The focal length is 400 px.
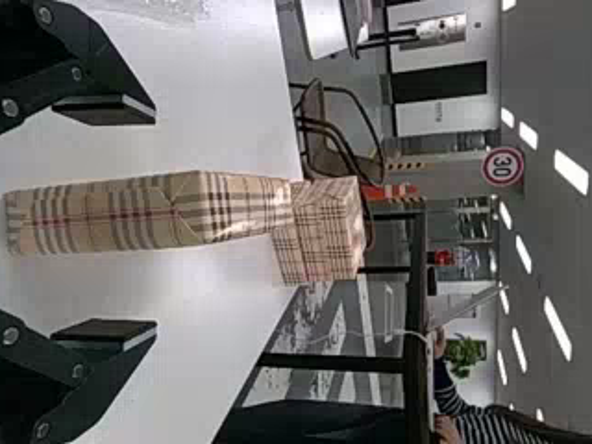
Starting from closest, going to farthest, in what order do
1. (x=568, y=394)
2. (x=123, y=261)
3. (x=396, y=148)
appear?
(x=123, y=261), (x=568, y=394), (x=396, y=148)

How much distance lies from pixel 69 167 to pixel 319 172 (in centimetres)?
185.7

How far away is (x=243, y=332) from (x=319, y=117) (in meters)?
1.829

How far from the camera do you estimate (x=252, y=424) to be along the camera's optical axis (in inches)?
52.69

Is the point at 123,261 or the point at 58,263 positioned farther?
the point at 123,261

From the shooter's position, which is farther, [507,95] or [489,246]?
[489,246]

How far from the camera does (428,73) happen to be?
7.178m

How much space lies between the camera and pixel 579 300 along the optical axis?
14.664 ft

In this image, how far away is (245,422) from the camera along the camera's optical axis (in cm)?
135.1

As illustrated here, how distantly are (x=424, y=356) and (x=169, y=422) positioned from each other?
86.2 cm

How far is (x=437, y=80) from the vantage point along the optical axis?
281.15 inches

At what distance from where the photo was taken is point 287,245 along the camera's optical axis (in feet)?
1.620

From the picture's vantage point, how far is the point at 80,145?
23.9 cm

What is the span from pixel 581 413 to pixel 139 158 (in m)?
6.141

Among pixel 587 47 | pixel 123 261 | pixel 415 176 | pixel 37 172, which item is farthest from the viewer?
pixel 415 176

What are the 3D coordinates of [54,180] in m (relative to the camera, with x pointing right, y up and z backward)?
(-0.127, 0.022, -0.222)

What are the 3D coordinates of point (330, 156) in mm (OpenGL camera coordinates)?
(182, 343, -2087)

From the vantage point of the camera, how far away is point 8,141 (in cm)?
20.0

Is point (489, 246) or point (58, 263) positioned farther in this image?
point (489, 246)

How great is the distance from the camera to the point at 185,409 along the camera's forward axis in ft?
1.042

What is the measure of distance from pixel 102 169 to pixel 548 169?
6.238 meters

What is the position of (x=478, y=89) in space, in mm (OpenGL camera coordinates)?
(3273, 2381, -6928)

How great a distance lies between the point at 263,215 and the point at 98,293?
0.112 m
